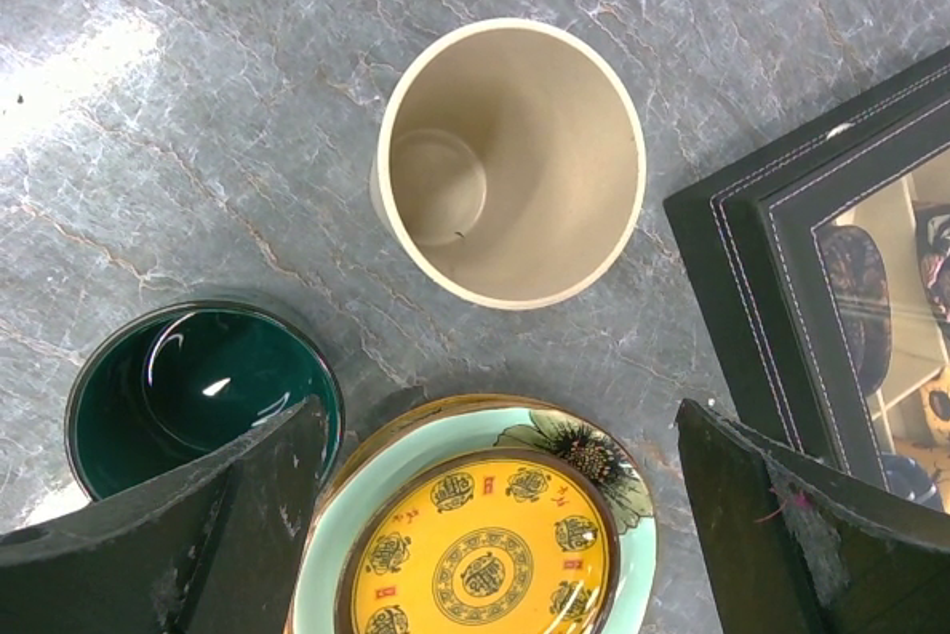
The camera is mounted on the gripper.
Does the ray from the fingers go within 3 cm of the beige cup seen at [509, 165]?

no

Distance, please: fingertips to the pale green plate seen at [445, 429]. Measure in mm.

Distance is 153 mm.

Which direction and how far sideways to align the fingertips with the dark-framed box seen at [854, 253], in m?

About 0.178 m to the right, I think.

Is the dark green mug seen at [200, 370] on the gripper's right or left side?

Left for the dark green mug seen at [200, 370].

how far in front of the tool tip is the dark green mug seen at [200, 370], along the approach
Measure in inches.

About 3.4 in, forward only.

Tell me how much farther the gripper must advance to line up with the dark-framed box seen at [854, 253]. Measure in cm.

Close to 15.0 cm.

